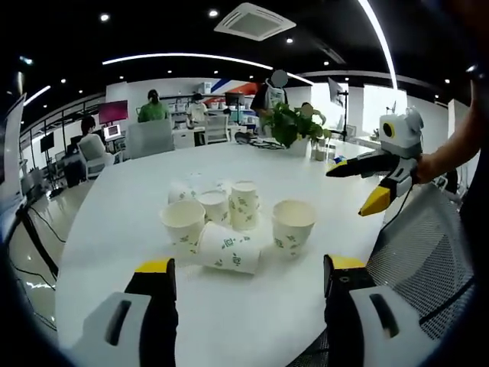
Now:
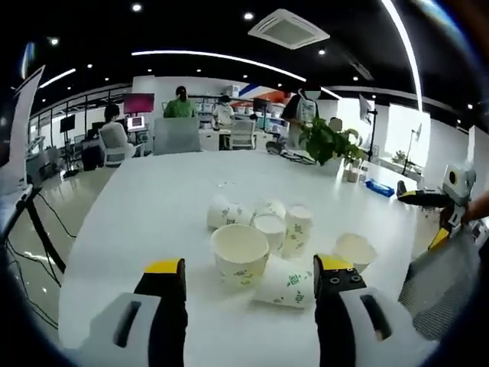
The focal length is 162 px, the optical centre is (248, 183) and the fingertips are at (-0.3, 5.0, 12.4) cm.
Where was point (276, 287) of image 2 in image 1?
[213, 251]
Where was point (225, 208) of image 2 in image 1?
[181, 192]
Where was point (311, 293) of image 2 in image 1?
[250, 257]
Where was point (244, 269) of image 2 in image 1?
[186, 235]
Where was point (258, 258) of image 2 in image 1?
[194, 223]
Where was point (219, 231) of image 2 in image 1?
[168, 207]
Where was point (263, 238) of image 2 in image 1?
[200, 207]
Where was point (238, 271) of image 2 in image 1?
[182, 236]
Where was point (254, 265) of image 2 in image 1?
[194, 231]
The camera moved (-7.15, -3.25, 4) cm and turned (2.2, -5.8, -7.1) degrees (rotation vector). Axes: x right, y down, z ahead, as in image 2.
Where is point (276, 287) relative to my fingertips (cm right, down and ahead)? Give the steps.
Match in image 1: (213, 251)
Lens distortion: too large to triangulate
Depth by eye ≈ 16.1 cm
Right of the camera ≈ 3.3 cm
Down from the camera ≈ 12.5 cm
From the fingertips = (right, down, depth) - fingertips = (3.3, 12.5, 16.1) - (-0.3, 5.0, 12.4) = (3.6, 7.5, 3.7) cm
Would the fingertips close on that exact spot? no
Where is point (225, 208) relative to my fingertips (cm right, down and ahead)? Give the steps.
Match in image 1: (181, 192)
Lens distortion: too large to triangulate
Depth by eye ≈ 31.4 cm
Right of the camera ≈ -4.6 cm
Down from the camera ≈ 5.0 cm
From the fingertips = (right, down, depth) - fingertips = (-4.6, 5.0, 31.4) - (-0.3, 5.0, 12.4) = (-4.3, 0.0, 19.0) cm
Would the fingertips close on that exact spot? no
